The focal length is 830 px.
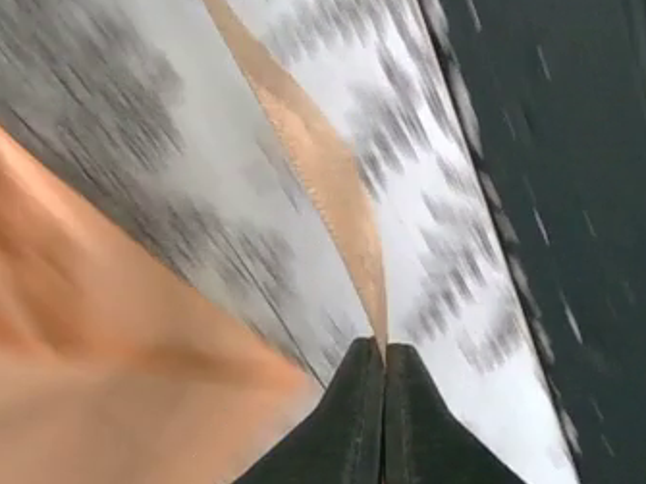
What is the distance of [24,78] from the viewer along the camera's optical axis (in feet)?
0.572

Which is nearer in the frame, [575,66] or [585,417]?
[575,66]

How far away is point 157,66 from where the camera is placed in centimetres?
17.5

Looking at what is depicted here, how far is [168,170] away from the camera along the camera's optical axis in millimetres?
183

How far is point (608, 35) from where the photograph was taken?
0.173 meters

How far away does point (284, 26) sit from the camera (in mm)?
172

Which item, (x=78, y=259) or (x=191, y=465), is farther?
(x=191, y=465)

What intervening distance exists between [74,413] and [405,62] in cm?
11.2

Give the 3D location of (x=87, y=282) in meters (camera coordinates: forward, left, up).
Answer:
(0.190, 0.052, -0.009)

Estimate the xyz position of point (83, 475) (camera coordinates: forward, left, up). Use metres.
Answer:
(0.206, 0.057, -0.056)

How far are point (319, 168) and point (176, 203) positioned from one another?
0.032 meters

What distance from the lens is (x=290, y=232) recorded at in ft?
0.621

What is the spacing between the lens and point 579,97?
0.179 meters

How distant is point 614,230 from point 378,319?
60 millimetres

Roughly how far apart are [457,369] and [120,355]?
8.1 centimetres

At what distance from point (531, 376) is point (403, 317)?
0.124 feet

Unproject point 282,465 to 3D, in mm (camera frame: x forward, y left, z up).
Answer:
(89, 4, -24)

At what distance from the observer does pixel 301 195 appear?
18.6cm

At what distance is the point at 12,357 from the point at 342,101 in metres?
0.094

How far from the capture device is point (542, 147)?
183 mm
